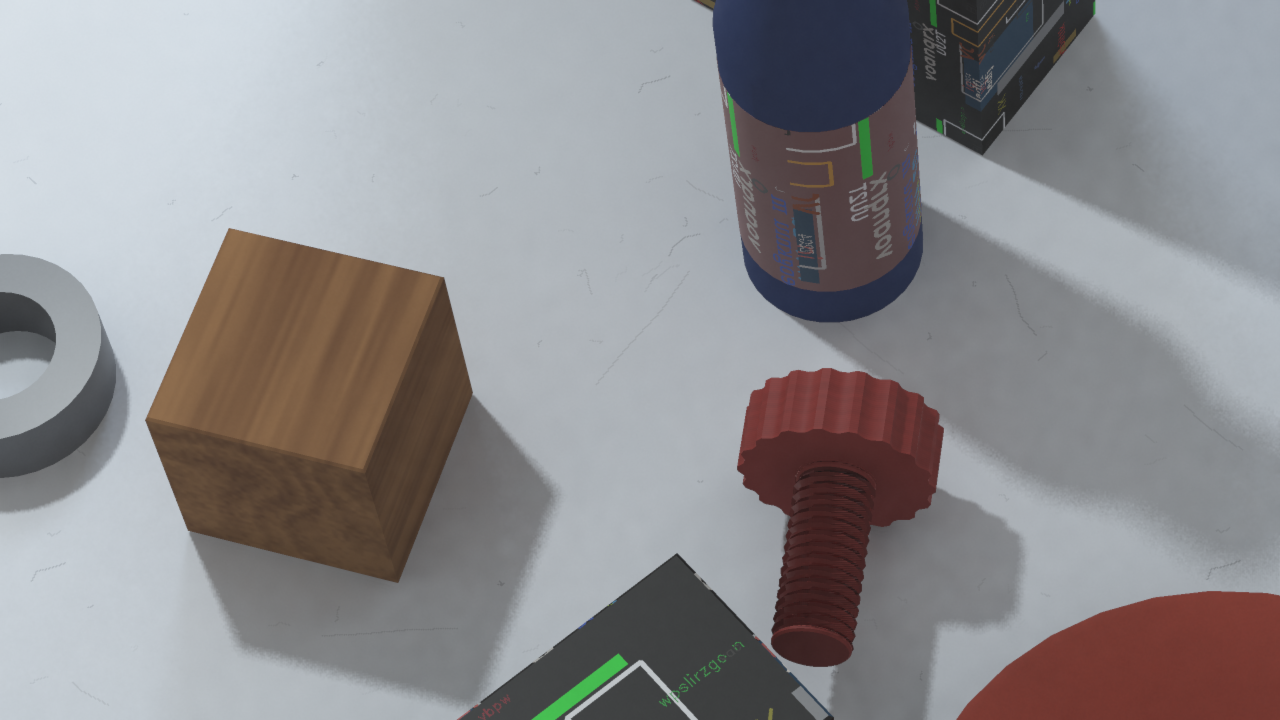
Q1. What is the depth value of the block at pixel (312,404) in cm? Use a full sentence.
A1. The distance between the lens and the block at pixel (312,404) is 97.9cm.

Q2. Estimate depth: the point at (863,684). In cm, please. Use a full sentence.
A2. The photo places the point at (863,684) at a depth of 99.1cm.

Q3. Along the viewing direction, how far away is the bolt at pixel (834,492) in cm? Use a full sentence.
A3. Seen from the camera, the bolt at pixel (834,492) lies at a depth of 98.3cm.

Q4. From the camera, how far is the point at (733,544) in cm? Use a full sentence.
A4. From the viewpoint of this photo, the point at (733,544) is 101.3cm away.

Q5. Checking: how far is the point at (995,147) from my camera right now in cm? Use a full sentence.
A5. In this image, the depth of the point at (995,147) is roughly 106.6cm.

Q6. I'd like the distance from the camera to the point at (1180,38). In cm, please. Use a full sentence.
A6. The camera is separated from the point at (1180,38) by 107.8cm.

